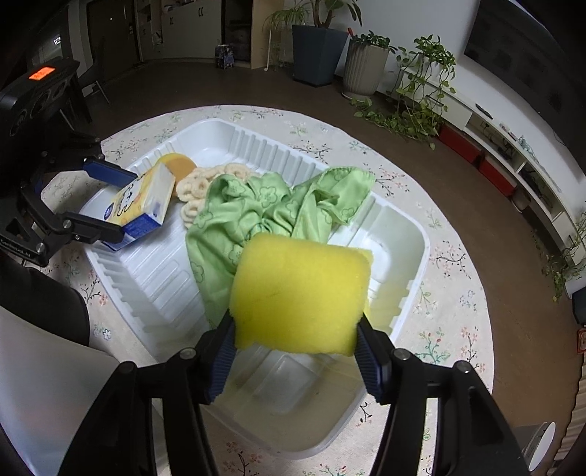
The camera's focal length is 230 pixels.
Prompt: Tell me the move, in the camera's own directions (left/right, up/down, forward/back), that brings the frosted white bin at (289, 404) to where the green cloth at (238, 210) is. I need it in centimetres.
Response: 2.8 left, 12.1 up, 0.2 back

Prompt: where is the green cloth at (238, 210) relative to the yellow sponge at (297, 296) in camera left/right, up/down, forward/back terms? I need it in centimetres.
Response: 3.2 left, 4.4 up, 2.0 forward

Prompt: Is the yellow sponge at (297, 296) narrow enough for the robot's fingers, which open to 4 cm? Yes or no?
Response: No

